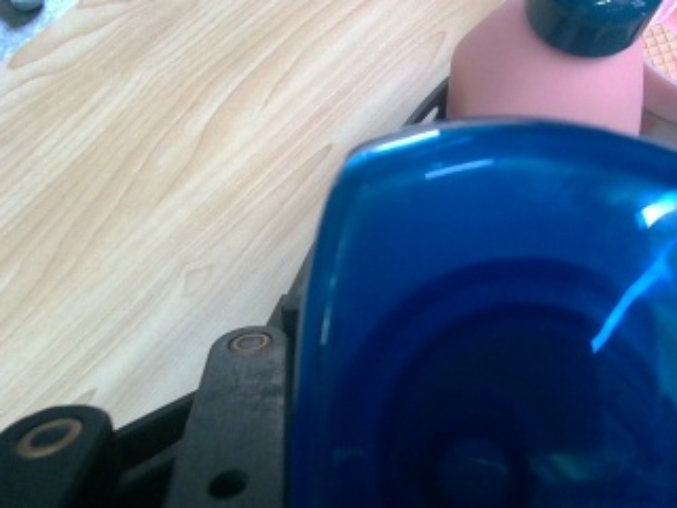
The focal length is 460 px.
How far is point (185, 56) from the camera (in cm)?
27.8
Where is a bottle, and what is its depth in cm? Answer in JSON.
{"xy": [549, 60], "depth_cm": 14.5}
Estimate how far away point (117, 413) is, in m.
0.227
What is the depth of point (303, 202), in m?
0.252
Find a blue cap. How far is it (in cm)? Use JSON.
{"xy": [589, 26], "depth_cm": 13.0}
